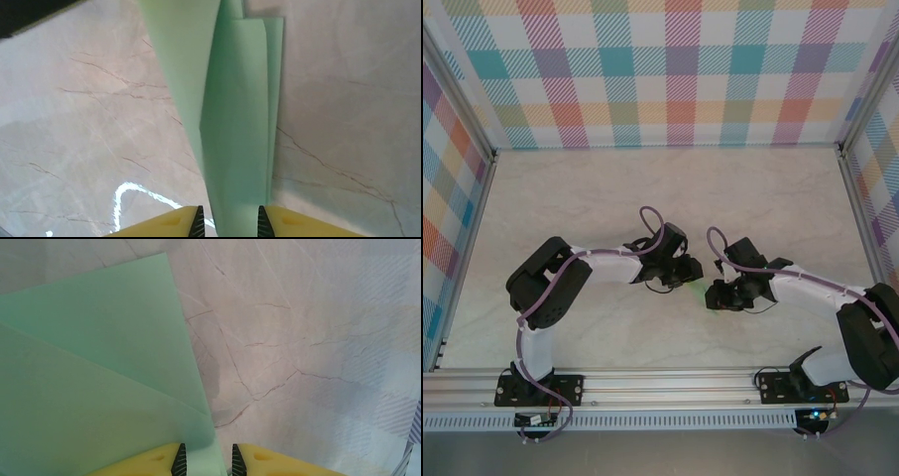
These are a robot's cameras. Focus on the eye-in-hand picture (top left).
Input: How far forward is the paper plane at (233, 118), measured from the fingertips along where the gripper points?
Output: roughly 2.7 centimetres
